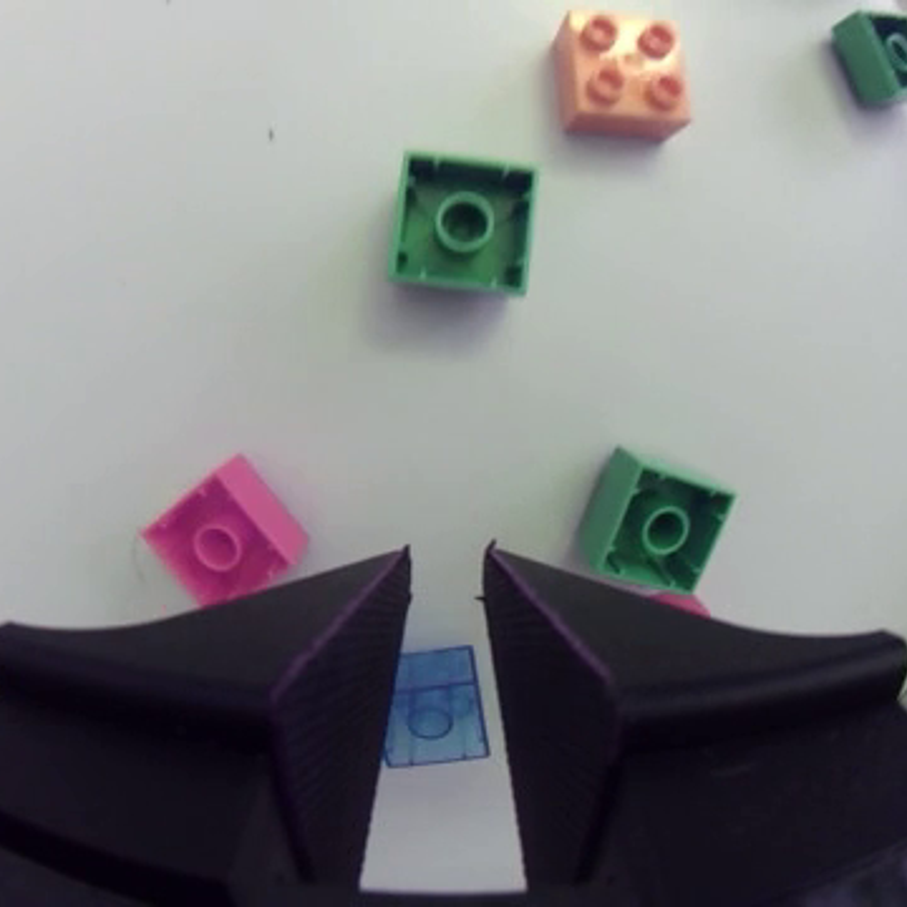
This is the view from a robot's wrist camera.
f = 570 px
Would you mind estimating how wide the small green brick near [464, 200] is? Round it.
3 centimeters
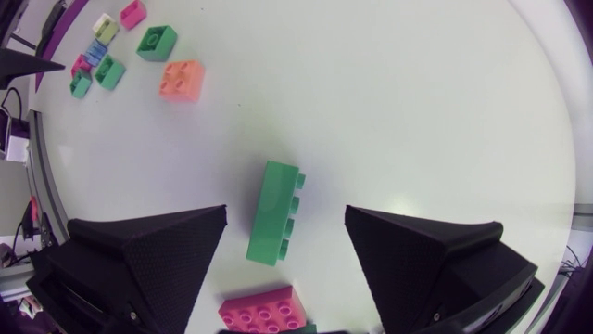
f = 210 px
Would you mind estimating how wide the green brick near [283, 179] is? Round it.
2 centimeters
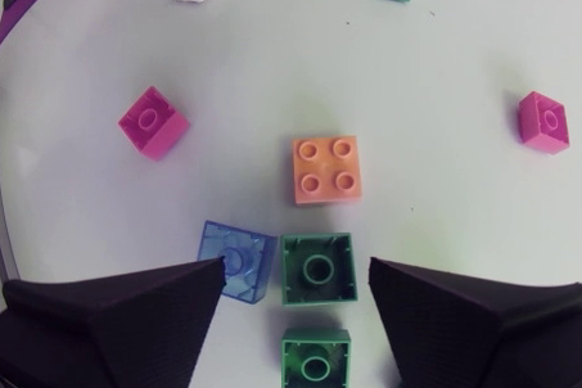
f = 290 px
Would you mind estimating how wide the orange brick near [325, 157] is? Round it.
3 centimeters
